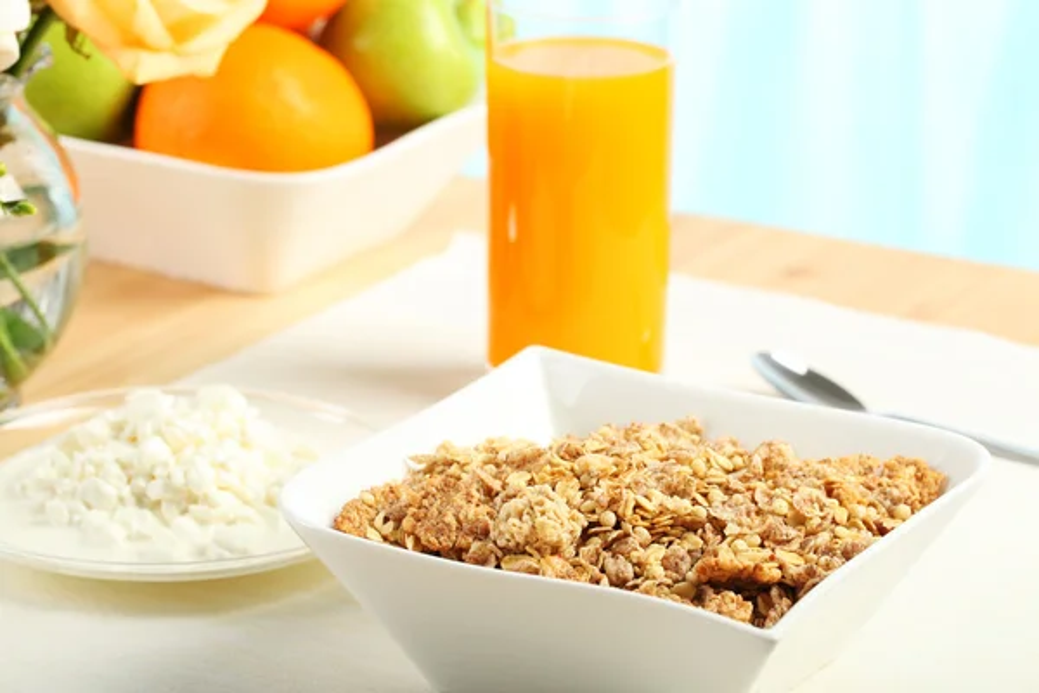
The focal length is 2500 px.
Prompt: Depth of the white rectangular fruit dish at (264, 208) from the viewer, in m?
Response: 0.895 m.

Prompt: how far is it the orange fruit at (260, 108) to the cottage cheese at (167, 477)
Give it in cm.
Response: 19.9 cm.

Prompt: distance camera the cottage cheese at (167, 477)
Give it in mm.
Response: 729 mm.

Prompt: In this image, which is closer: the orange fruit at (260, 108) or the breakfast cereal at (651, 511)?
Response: The breakfast cereal.

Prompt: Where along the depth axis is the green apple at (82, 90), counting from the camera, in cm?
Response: 91.8 cm.

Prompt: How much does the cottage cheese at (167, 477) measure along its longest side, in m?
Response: 0.089 m.

